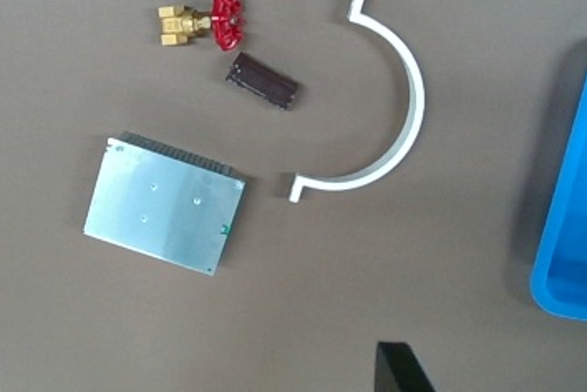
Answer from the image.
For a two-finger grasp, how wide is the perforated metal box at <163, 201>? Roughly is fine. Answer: 13 cm
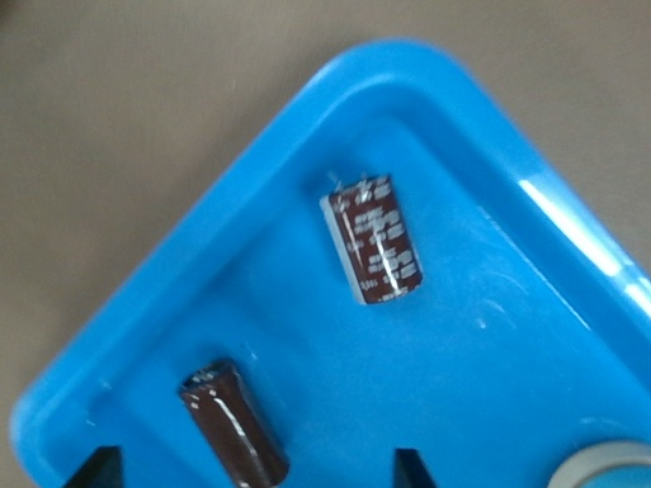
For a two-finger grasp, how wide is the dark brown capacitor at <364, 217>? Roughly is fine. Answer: 3 cm
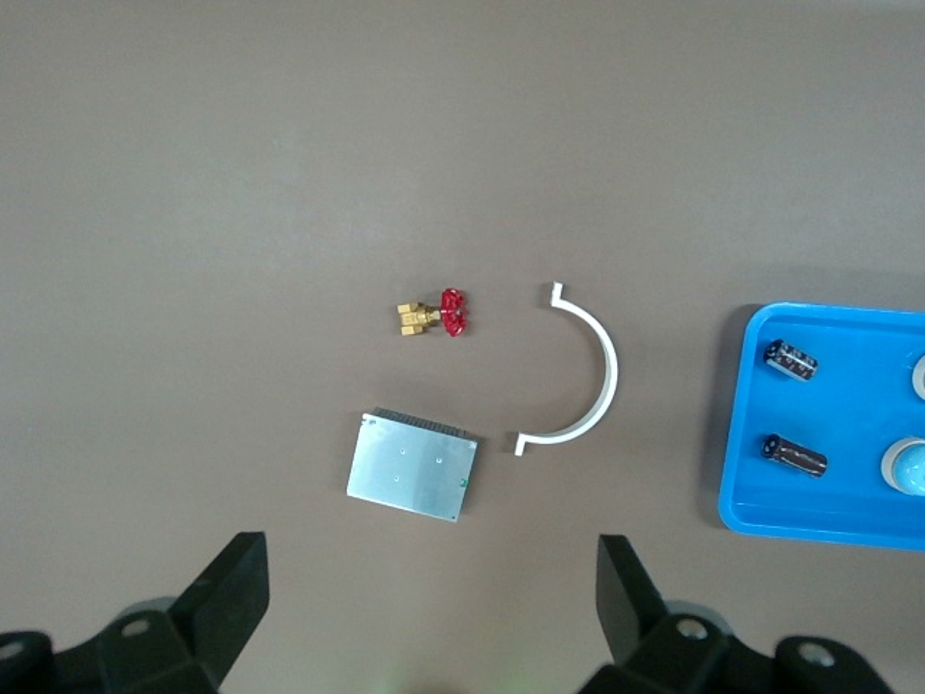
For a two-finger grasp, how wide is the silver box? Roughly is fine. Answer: 13 cm
